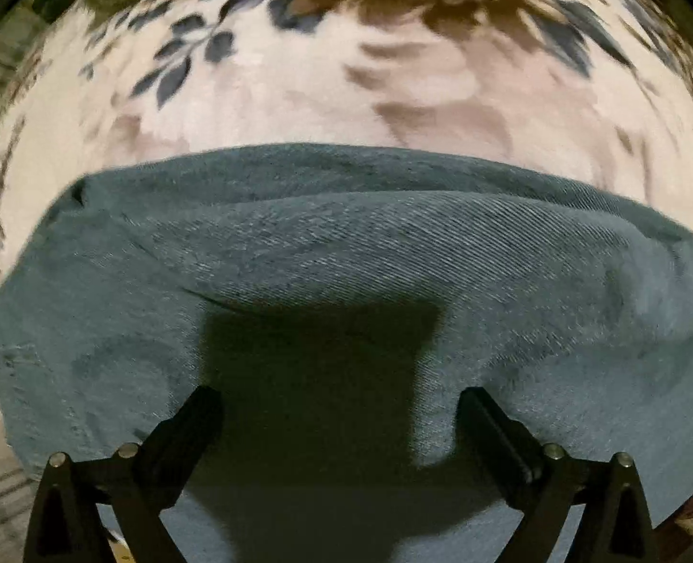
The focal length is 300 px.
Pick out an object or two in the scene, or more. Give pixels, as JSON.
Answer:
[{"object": "floral blanket", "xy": [290, 97]}]

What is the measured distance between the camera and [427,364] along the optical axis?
0.316 ft

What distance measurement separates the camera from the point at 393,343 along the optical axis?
0.097 m

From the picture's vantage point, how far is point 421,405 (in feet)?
0.316

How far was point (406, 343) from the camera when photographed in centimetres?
9.7

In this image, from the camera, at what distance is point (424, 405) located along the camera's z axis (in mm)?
96
